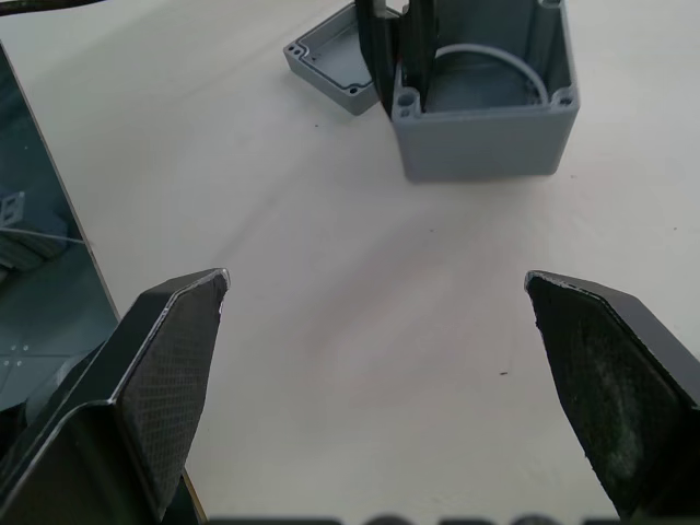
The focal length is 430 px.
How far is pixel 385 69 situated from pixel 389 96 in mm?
13

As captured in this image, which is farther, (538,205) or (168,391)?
(538,205)

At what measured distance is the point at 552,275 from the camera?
0.319 ft

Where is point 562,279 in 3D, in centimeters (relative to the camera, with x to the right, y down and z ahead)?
(4.5, 0.4, 9.1)

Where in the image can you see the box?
[481, 104]

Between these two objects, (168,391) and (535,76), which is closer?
(168,391)

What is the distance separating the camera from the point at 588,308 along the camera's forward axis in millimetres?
77

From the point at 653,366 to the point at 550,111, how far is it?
0.14 meters

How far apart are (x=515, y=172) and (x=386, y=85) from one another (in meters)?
0.07

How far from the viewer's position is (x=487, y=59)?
9.11 inches

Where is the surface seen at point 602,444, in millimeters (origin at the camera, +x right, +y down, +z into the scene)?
(43, 32, 73)

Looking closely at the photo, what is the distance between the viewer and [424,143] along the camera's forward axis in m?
0.20

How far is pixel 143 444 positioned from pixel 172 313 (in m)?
0.02

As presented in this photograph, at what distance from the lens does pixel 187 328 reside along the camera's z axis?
7.8cm

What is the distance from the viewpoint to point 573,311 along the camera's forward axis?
0.08m

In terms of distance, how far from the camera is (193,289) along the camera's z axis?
3.22 inches

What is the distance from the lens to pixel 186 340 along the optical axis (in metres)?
0.08

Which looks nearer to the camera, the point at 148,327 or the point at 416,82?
the point at 148,327
